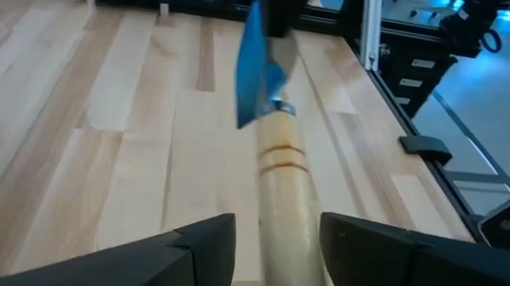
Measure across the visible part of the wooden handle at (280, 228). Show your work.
Actual size ≈ 1.7 cm
Edge pixels: (260, 231), (316, 225)
Size in the image = √((316 - 260)² + (231 - 225)²) = 56 px
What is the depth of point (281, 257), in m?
0.086
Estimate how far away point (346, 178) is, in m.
0.302
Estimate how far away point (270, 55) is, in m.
0.124
